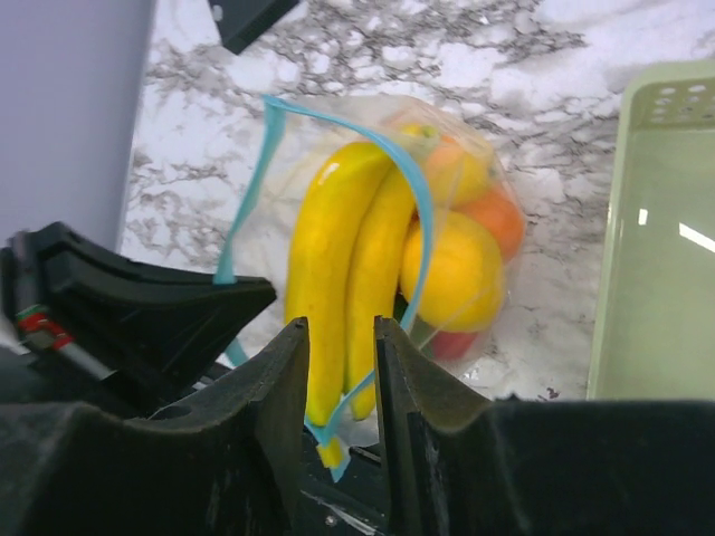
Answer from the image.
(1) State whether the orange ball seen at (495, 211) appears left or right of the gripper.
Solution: right
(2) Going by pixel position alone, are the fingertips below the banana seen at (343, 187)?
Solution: yes
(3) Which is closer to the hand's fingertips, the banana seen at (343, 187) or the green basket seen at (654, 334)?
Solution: the banana
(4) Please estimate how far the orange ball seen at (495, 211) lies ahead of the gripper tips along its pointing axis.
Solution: about 14.4cm
